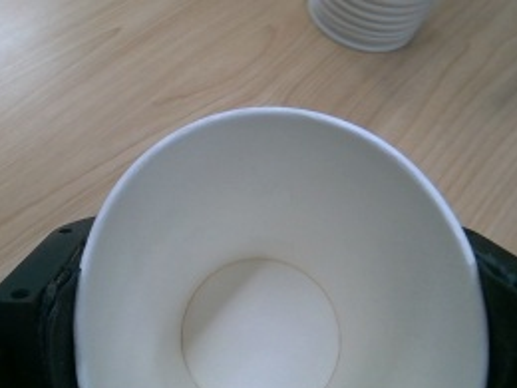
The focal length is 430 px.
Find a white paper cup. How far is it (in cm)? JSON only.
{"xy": [374, 24], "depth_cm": 25.0}
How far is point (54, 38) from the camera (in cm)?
24.6
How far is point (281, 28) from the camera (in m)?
0.268
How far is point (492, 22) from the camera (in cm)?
29.3
